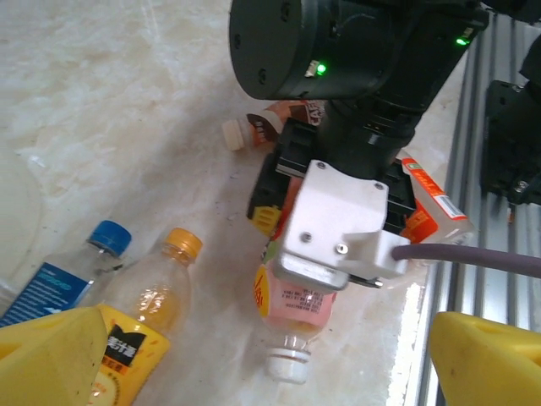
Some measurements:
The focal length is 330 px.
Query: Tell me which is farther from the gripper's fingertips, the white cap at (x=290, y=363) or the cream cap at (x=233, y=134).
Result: cream cap
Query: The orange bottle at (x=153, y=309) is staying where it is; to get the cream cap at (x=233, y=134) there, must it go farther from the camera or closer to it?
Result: closer
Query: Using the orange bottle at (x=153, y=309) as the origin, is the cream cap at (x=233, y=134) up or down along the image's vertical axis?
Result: up
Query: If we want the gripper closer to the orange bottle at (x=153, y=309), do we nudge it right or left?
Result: left
